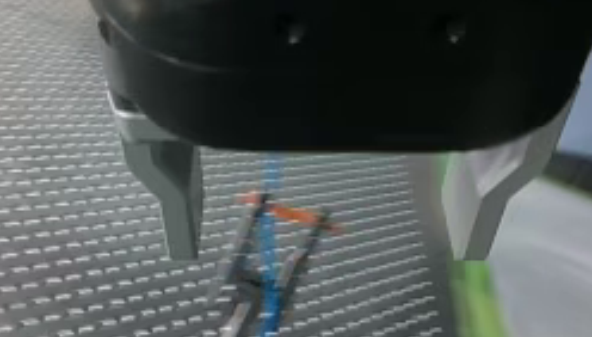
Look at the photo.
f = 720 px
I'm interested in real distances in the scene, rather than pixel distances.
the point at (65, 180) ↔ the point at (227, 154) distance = 172 millimeters
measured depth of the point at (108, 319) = 423 millimeters
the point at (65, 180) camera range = 528 millimeters
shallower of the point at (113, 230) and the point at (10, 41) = the point at (113, 230)
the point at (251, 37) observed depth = 82 millimeters
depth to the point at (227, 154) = 661 millimeters
